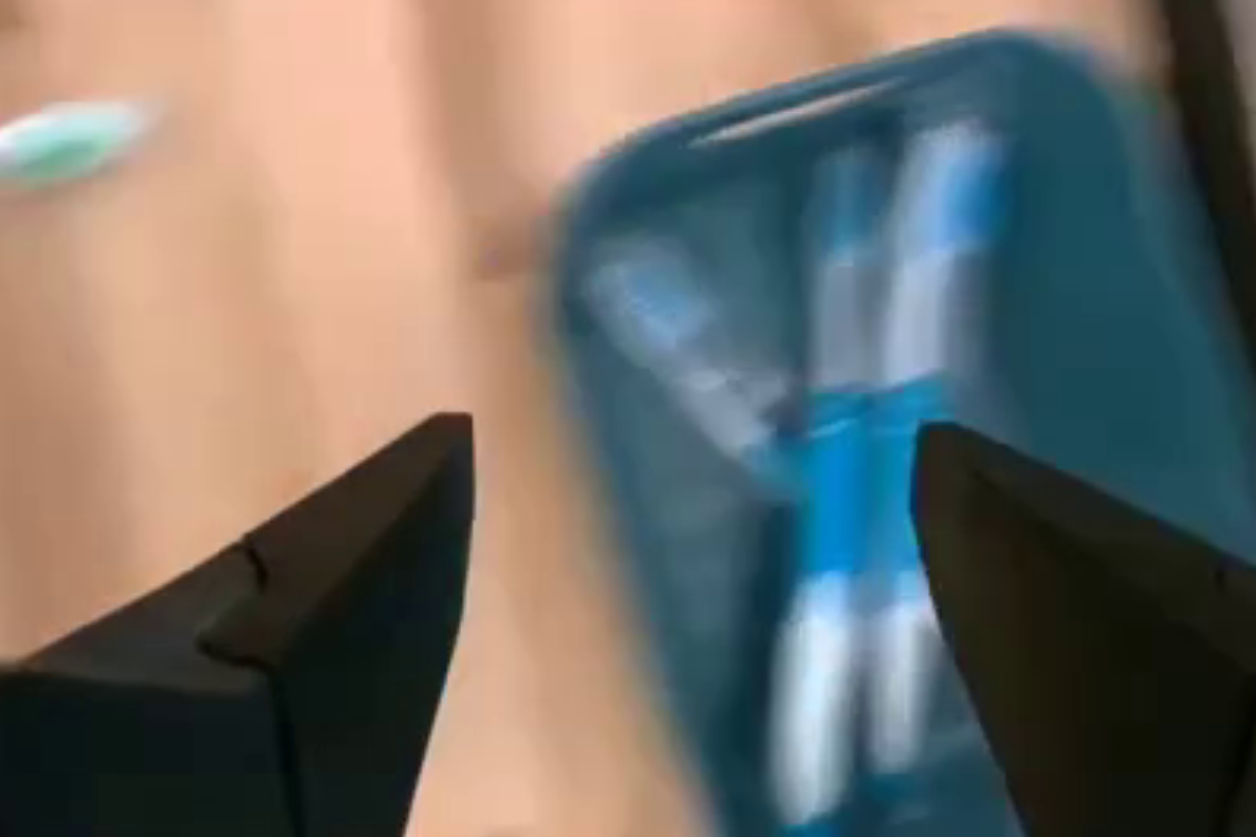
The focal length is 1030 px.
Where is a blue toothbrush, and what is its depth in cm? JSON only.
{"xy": [949, 185], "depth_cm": 28.8}
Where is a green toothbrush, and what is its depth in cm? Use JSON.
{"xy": [45, 150], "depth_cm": 26.1}
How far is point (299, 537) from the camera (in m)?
0.08
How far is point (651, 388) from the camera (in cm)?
28.6
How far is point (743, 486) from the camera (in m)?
0.29
